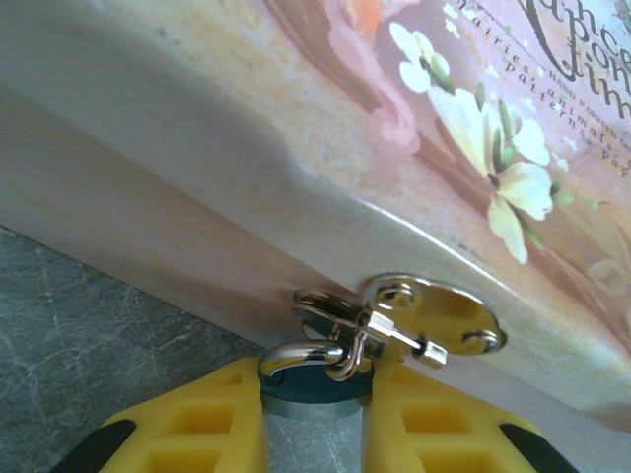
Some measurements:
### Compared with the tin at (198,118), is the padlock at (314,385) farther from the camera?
Yes

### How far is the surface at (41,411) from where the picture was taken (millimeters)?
About 87 millimeters

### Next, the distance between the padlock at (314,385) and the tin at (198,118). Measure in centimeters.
About 6.0 centimeters

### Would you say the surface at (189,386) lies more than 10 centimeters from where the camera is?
No

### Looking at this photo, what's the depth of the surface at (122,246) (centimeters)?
About 8.8 centimeters

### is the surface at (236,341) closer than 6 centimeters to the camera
No

